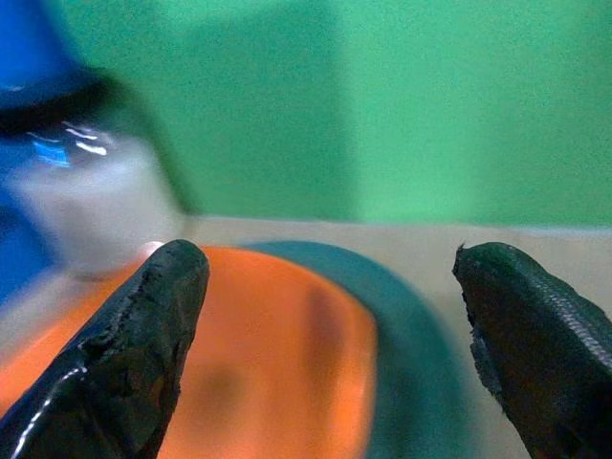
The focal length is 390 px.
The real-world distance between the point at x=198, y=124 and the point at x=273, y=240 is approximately 121 millimeters.
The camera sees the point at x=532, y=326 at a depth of 69 millimeters.
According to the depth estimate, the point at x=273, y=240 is 357 millimeters from the camera.
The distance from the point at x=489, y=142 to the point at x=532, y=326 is 238 millimeters.
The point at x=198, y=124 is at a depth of 332 millimeters.
